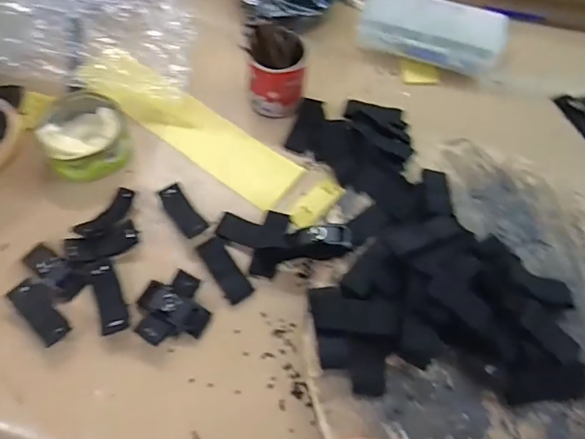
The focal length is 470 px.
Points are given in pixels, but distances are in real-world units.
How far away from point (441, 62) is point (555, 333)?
34.4cm

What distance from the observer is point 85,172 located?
0.45m

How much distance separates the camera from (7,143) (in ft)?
1.55

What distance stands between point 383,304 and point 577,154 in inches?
12.00

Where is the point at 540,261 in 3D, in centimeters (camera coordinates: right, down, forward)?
(22.6, 3.7, 44.0)

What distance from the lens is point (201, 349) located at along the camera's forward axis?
0.39 m

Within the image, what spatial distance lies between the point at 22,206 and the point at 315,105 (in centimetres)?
32.6

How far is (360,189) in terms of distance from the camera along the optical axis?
18.27 inches

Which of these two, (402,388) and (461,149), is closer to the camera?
(402,388)

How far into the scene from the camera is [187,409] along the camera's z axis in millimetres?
369

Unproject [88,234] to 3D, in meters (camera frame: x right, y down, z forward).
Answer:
(-0.185, 0.013, 0.418)

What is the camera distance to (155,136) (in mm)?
502

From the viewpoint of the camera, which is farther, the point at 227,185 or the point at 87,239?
the point at 227,185

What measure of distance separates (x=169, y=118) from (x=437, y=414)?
39.0 cm

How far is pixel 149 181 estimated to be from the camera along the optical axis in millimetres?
458

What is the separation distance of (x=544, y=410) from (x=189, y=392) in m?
0.27

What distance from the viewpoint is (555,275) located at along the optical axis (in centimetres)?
42.9

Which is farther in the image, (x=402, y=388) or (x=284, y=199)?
(x=284, y=199)

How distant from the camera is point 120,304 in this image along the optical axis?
1.319 feet

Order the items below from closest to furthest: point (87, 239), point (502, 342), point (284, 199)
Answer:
point (502, 342)
point (87, 239)
point (284, 199)

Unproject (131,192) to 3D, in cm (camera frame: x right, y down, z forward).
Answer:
(-15.6, -2.7, 44.8)

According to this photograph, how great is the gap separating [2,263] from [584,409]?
0.50 meters

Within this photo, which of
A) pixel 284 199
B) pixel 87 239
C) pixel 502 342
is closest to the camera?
pixel 502 342
